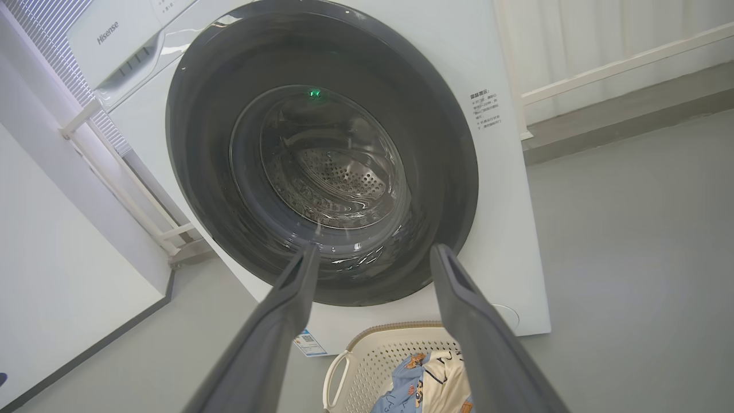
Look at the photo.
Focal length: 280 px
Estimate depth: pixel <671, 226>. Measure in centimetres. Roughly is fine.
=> 65
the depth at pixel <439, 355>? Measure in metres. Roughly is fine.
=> 0.47
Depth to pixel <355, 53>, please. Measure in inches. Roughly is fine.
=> 12
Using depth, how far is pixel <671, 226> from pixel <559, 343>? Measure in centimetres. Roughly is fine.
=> 44
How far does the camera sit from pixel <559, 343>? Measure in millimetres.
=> 552
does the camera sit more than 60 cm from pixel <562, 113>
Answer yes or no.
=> Yes
